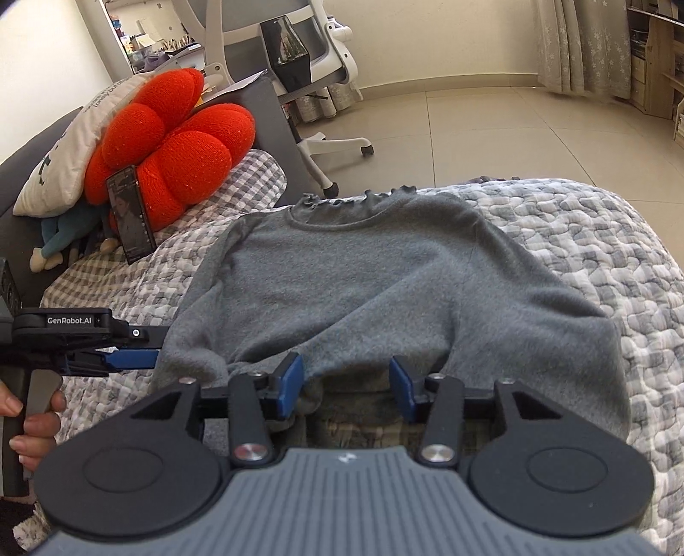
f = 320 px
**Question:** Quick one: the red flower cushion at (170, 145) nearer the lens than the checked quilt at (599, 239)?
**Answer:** no

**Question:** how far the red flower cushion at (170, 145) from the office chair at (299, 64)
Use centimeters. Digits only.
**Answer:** 58.0

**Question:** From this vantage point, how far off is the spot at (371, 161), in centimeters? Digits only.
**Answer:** 126.4

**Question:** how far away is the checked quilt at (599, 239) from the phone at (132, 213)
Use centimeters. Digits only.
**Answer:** 62.8

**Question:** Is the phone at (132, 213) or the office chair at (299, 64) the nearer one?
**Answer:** phone

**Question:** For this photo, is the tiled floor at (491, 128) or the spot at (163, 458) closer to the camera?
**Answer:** spot at (163, 458)

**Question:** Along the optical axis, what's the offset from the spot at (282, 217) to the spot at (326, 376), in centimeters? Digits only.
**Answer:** -17.1

